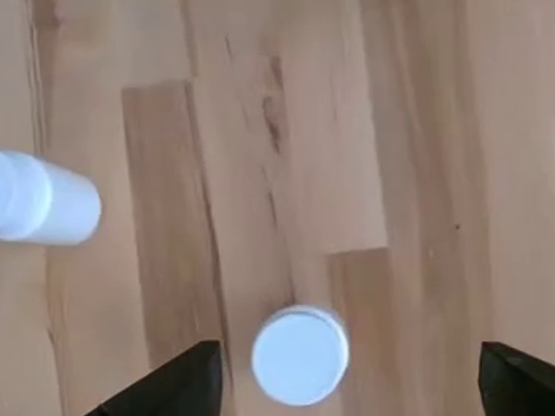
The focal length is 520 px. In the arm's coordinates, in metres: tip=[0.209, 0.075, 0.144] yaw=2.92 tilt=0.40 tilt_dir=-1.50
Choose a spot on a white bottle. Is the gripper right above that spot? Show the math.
White bottle: pixel (8, 197)
Going straight down, the gripper lands at: (367, 319)
Error right in the picture ≈ -0.141 m
Error up in the picture ≈ 0.050 m
Picture right, in the arm's axes = (cos(yaw), sin(yaw)) = (cos(2.92), sin(2.92)) = (-0.976, 0.220)
Picture up, in the arm's axes = (-sin(yaw), cos(yaw)) = (-0.220, -0.976)
Move = error right × picture right + error up × picture up = -0.141 × (-0.976, 0.220) + 0.050 × (-0.220, -0.976) = (0.127, -0.080) m
Target = tip + move = (0.209, 0.075) + (0.127, -0.080) = (0.336, -0.005) m
Distance to move = √(0.127² + (-0.080)²) = 0.150 m
Lined up (within 0.02 m)? 0.150 ≥ 0.02, so no
